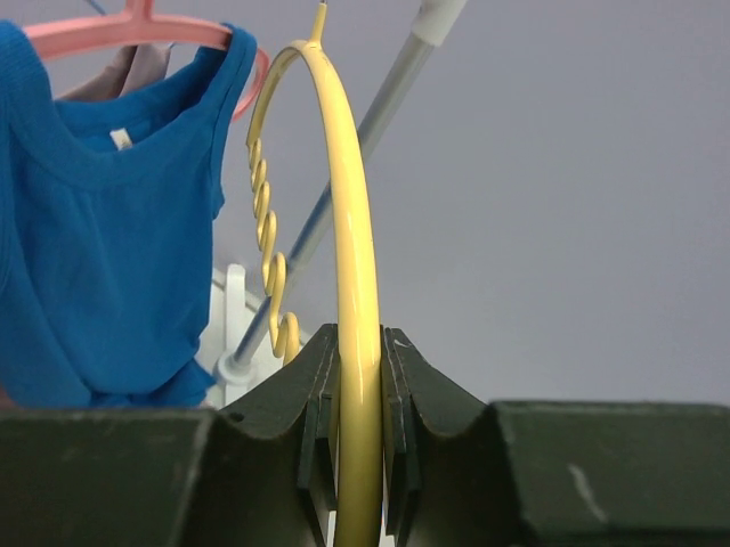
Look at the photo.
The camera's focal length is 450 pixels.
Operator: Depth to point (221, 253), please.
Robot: About 74.7 centimetres
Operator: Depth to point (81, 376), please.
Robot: About 38.3 centimetres
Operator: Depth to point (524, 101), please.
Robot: About 45.9 centimetres
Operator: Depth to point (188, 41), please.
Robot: About 30.1 centimetres
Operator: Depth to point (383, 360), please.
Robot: About 10.9 centimetres
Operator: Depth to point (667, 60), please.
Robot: About 39.6 centimetres
